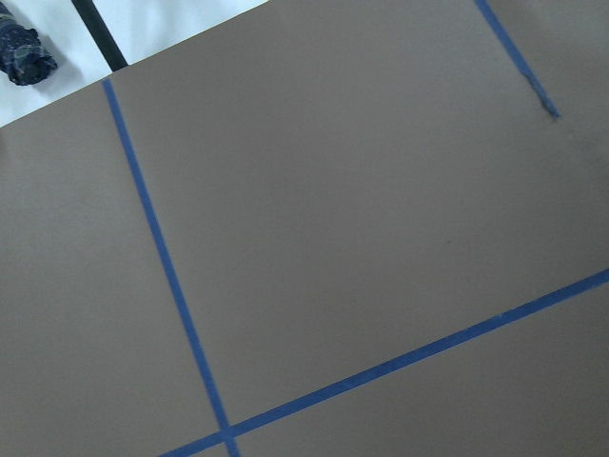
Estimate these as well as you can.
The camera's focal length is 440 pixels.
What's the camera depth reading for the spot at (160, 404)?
0.393 m
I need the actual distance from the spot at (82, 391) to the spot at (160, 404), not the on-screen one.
0.075 m
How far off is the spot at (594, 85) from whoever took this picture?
0.418 m
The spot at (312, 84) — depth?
0.448 m
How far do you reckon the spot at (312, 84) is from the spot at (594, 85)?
0.268 m
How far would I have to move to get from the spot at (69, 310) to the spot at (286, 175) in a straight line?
0.243 m
